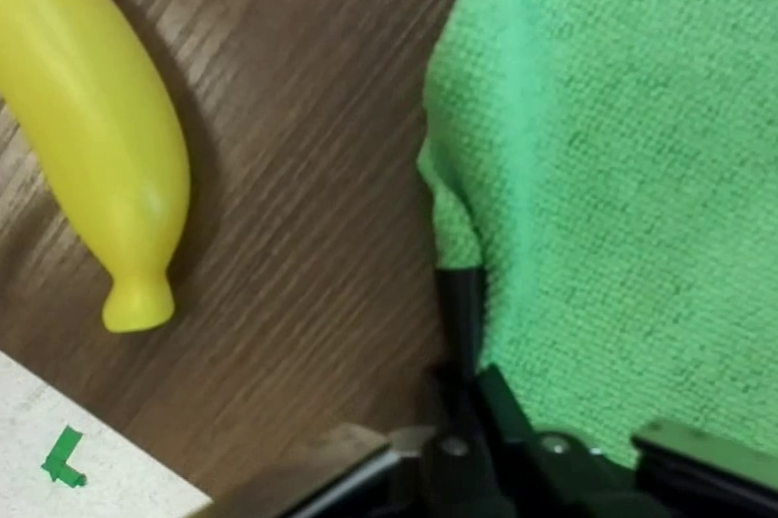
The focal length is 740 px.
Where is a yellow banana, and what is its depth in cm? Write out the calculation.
Pixel: (106, 146)
Endpoints: (30, 145), (155, 65)
Span in the image = √((155 - 30)² + (145 - 65)²) = 148 px
True span ≈ 3.1 cm
Distance from the camera = focal length × true span / span in the image = 740 × 3.1 / 148 = 15.5 cm
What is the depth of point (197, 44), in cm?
17.0
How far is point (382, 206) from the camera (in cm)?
17.9
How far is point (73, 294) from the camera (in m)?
0.18
